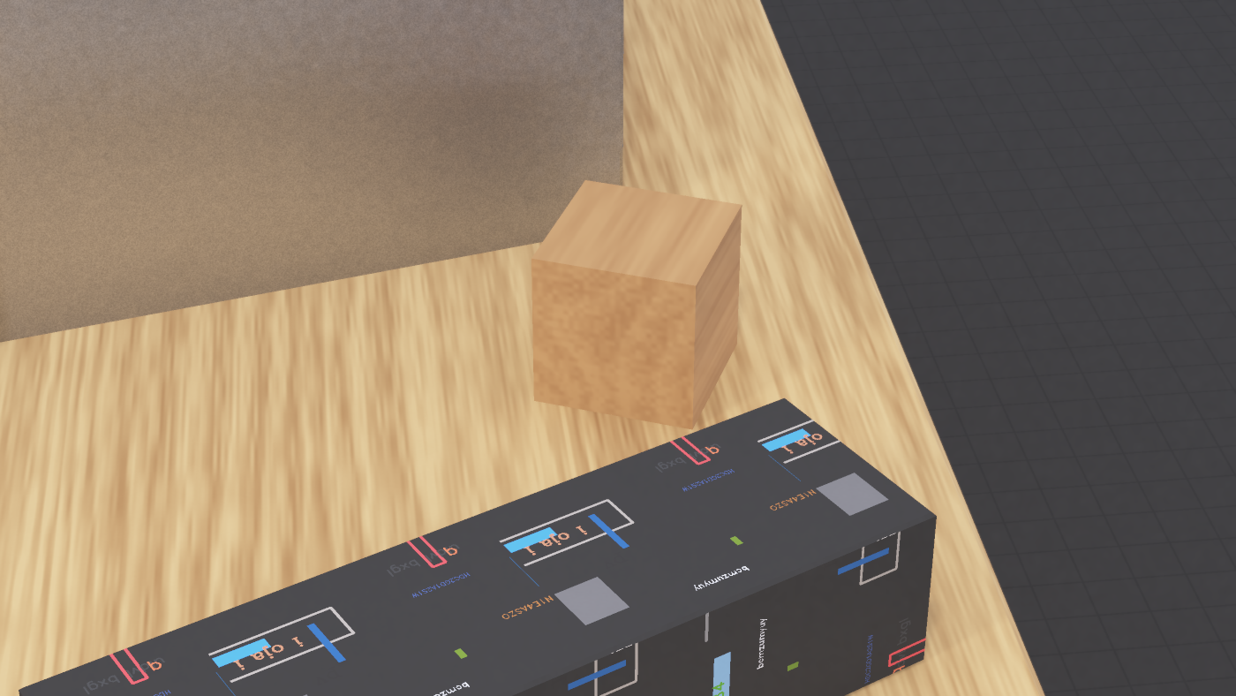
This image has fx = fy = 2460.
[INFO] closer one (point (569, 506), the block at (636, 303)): point (569, 506)
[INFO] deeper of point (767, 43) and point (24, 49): point (767, 43)
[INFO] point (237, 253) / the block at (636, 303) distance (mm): 119
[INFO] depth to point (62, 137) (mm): 605
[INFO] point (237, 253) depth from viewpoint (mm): 639
